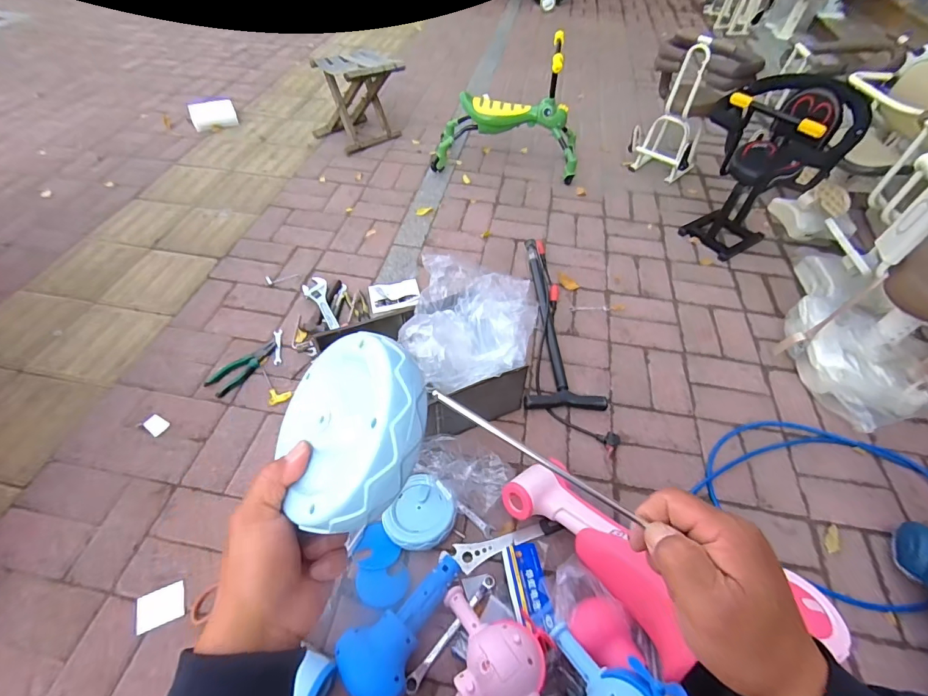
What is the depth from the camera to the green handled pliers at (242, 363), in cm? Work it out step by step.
Opposite edges: (204, 386), (273, 342)
Real span parallel to the image plane ~ 20.7 cm
Span in the image = sqrt((273 - 204)**2 + (386 - 342)**2) = 82 px
Focal length ~ 420 px
Distance from the camera = focal length * real span / span in the image = 420 * 20.7 / 82 = 106.0 cm
